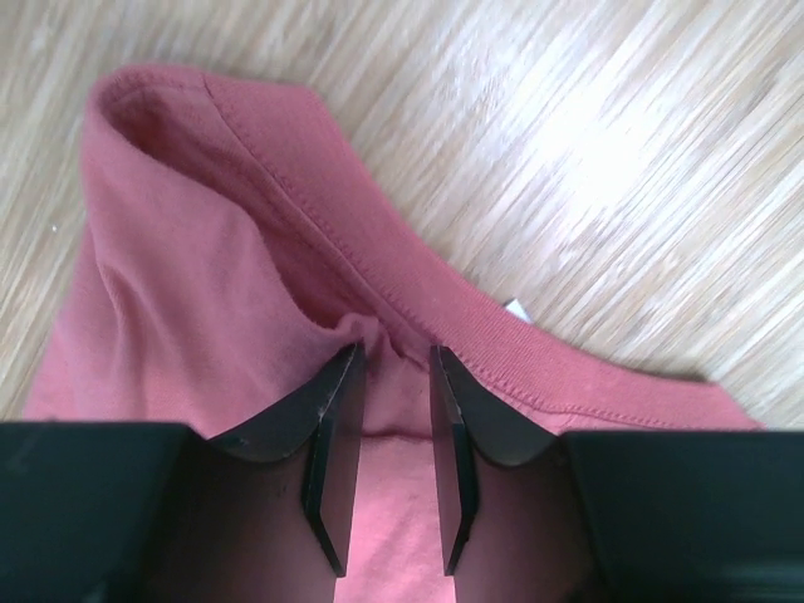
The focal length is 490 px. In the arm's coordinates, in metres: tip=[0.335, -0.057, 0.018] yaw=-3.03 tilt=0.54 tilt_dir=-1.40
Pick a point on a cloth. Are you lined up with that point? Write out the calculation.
Cloth: pixel (244, 251)
Where the gripper would land: (395, 356)
Offset right in the picture ≈ -0.040 m
Offset up in the picture ≈ 0.035 m
Picture right, in the arm's axes = (cos(yaw), sin(yaw)) = (cos(-3.03), sin(-3.03)) = (-0.994, -0.111)
Picture up, in the arm's axes = (-sin(yaw), cos(yaw)) = (0.111, -0.994)
Move = offset right · picture right + offset up · picture up = -0.040 · (-0.994, -0.111) + 0.035 · (0.111, -0.994) = (0.044, -0.030) m
New position = tip + move = (0.335, -0.057) + (0.044, -0.030) = (0.379, -0.087) m
Distance to move = √(0.044² + (-0.030)²) = 0.053 m
Lined up (within 0.02 m)? 0.053 ≥ 0.02, so no
